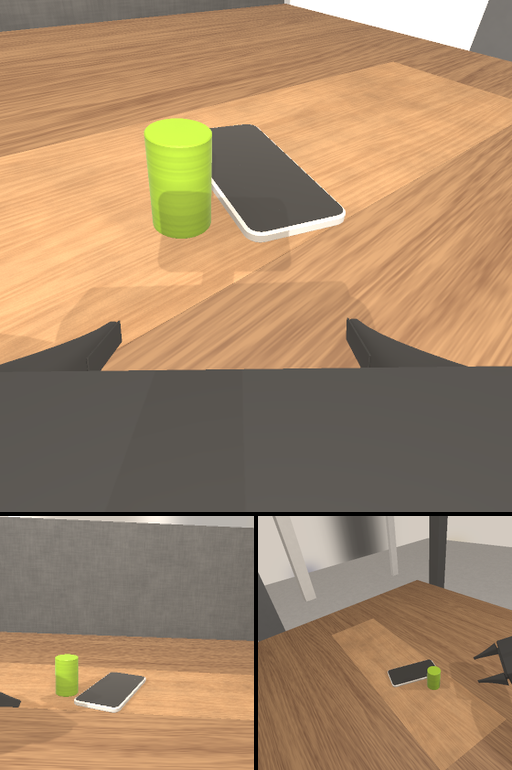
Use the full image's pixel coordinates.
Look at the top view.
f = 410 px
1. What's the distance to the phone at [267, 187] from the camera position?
That's 29.4 cm.
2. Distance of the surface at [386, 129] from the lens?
It's roughly 41.5 cm from the lens.
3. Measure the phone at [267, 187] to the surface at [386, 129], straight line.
Around 19.0 cm.
